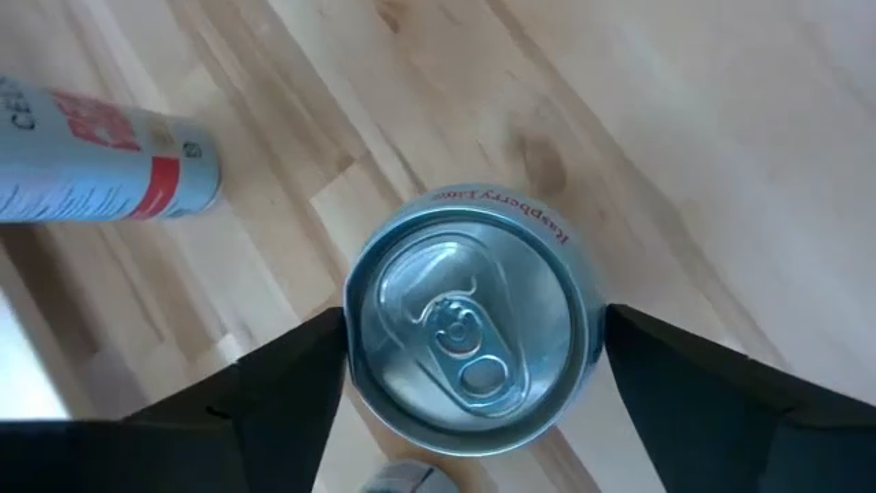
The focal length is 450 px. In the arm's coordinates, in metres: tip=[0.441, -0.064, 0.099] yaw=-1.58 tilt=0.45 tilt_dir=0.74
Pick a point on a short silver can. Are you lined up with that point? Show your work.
Short silver can: at (472, 334)
Spot straight below the gripper: (481, 327)
Gap right in the image ≈ 0.002 m
Gap up in the image ≈ 0.001 m
Image right, in the arm's axes = (cos(yaw), sin(yaw)) = (cos(-1.58), sin(-1.58)) = (-0.009, -1.000)
Image up, in the arm's axes = (-sin(yaw), cos(yaw)) = (1.000, -0.009)
Move = gap right × image right + gap up × image up = 0.002 × (-0.009, -1.000) + 0.001 × (1.000, -0.009) = (0.001, -0.002) m
Goal = tip + move = (0.441, -0.064) + (0.001, -0.002) = (0.442, -0.066) m
Distance to move = √(0.001² + (-0.002)²) = 0.002 m
Lined up (within 0.02 m)? 0.002 < 0.02, so yes
